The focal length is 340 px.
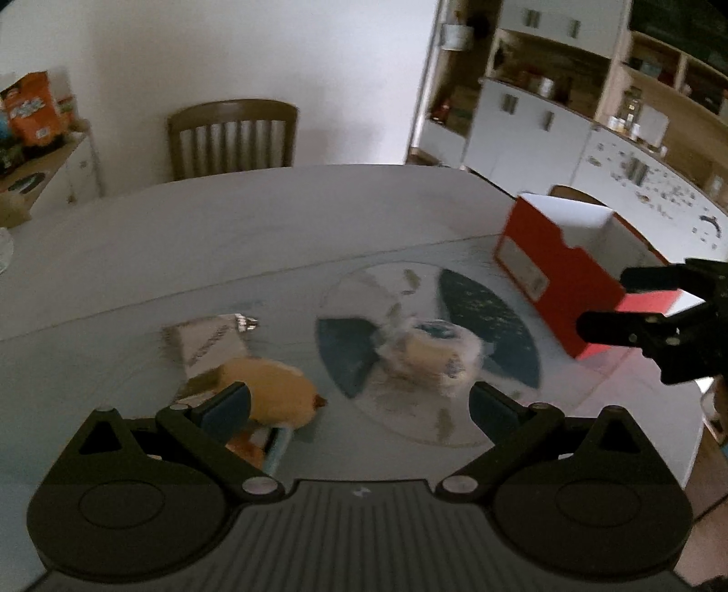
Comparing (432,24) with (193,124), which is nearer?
(193,124)

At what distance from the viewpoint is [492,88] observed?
2.136 m

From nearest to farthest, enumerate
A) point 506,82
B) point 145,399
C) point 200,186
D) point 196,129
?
point 145,399 < point 200,186 < point 196,129 < point 506,82

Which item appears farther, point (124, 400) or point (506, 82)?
point (506, 82)

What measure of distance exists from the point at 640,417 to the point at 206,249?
0.591 meters

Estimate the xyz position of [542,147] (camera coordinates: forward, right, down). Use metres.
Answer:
(1.948, 1.267, -1.081)

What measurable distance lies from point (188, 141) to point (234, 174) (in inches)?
24.62

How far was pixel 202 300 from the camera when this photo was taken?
338 mm

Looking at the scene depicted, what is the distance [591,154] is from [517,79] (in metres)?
0.942

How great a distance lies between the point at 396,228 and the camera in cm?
50.3

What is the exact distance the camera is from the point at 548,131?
1.860 metres

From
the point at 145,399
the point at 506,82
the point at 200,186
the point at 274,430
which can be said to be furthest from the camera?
the point at 506,82

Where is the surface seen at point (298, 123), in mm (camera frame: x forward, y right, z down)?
(1155, -235, -683)

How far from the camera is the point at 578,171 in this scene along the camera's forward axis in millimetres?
1753

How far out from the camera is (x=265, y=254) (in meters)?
0.409

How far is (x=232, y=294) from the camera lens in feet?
1.152

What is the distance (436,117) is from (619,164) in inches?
71.05

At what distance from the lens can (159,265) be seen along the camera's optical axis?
365 millimetres

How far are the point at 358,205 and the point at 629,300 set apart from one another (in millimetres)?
421

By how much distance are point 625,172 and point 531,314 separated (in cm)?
188.9

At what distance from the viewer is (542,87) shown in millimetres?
1793

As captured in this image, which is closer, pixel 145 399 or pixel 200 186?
pixel 145 399

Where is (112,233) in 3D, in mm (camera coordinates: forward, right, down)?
(397, -366, -102)
